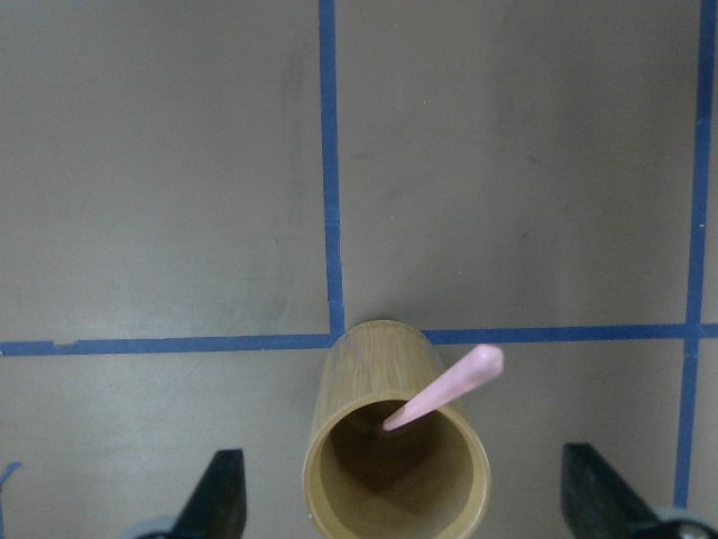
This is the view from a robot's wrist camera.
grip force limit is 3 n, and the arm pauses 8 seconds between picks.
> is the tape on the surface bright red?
no, the tape is blue.
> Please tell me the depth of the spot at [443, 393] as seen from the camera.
16.6 cm
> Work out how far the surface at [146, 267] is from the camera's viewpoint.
34.0 cm
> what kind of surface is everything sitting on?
a plain grey, slightly scuffed surface
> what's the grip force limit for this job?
3 n
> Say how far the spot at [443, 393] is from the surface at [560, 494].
24.5 cm
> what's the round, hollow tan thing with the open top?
a bamboo-looking cup or holder
